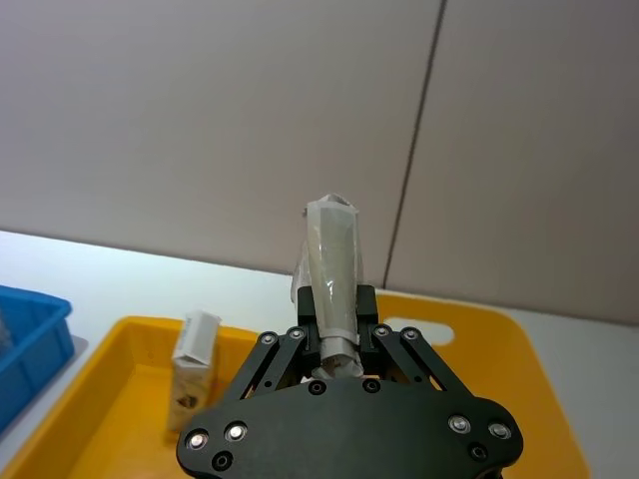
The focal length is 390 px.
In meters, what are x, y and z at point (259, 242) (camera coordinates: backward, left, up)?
(-0.602, 0.095, -0.007)

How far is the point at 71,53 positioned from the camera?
471 millimetres

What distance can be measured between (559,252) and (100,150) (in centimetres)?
65.0

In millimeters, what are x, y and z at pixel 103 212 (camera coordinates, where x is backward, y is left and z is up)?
(-607, 339, 42)

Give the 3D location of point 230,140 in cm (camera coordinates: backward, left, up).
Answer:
(-50.7, 11.8, 12.8)

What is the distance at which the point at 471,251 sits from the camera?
0.55 meters

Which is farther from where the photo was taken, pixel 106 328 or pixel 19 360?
pixel 106 328

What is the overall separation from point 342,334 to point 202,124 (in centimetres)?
42.2

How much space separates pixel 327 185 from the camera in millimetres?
525

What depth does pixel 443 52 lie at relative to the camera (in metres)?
0.41

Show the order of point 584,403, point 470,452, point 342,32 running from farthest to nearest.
point 584,403, point 342,32, point 470,452

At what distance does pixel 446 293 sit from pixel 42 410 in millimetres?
531

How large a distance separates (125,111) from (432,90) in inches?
15.15

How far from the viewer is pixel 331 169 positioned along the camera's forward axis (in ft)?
1.67

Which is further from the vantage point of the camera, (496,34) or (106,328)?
(106,328)

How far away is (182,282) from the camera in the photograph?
1.909 ft

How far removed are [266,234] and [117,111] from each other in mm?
256

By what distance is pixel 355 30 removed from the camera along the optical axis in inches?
16.14

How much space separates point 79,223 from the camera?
0.63 metres

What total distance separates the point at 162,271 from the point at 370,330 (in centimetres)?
51.4

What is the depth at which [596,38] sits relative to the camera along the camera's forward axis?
1.284 feet

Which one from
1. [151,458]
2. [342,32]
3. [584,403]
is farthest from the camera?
[584,403]
